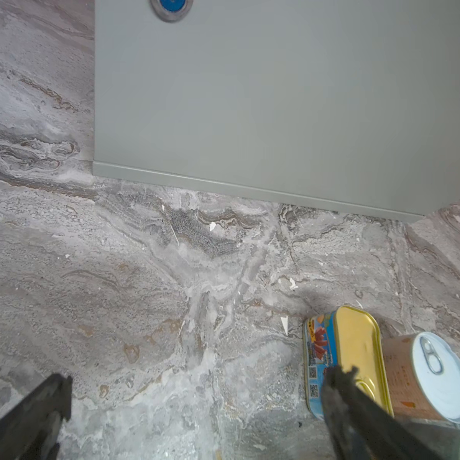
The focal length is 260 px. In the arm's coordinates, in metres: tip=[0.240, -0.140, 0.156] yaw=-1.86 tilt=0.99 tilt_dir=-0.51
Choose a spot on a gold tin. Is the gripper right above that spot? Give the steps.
Gold tin: at (354, 350)
Where the gripper would land: (134, 386)
Offset right in the picture ≈ 0.196 m
Offset up in the picture ≈ 0.026 m
Picture right, in the arm's axes = (cos(yaw), sin(yaw)) = (cos(-1.86), sin(-1.86)) = (-0.285, -0.958)
Picture up, in the arm's axes = (-sin(yaw), cos(yaw)) = (0.958, -0.285)
Move = offset right × picture right + offset up × picture up = 0.196 × (-0.285, -0.958) + 0.026 × (0.958, -0.285) = (-0.031, -0.195) m
Goal = tip + move = (0.240, -0.140) + (-0.031, -0.195) = (0.209, -0.335) m
Length of the move = √((-0.031)² + (-0.195)²) = 0.197 m
Lined up (within 0.02 m)? 0.197 ≥ 0.02, so no
